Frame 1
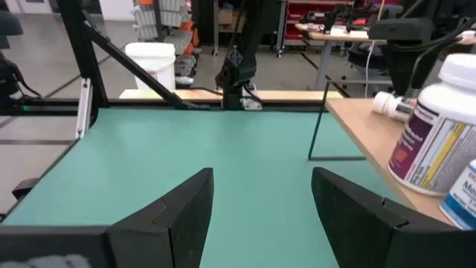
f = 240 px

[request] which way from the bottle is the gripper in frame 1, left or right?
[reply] left
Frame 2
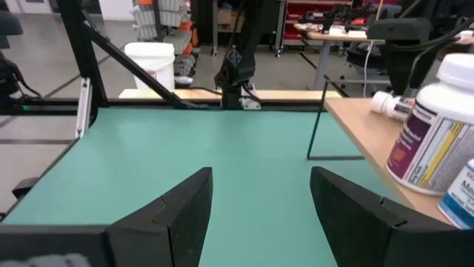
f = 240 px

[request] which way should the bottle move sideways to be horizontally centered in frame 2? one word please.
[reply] left
